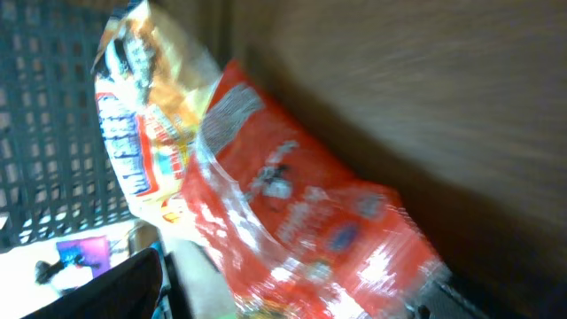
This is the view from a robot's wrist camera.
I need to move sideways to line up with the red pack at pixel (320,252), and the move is 1.4 cm right.
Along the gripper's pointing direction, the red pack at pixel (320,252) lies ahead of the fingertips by 0.6 cm.
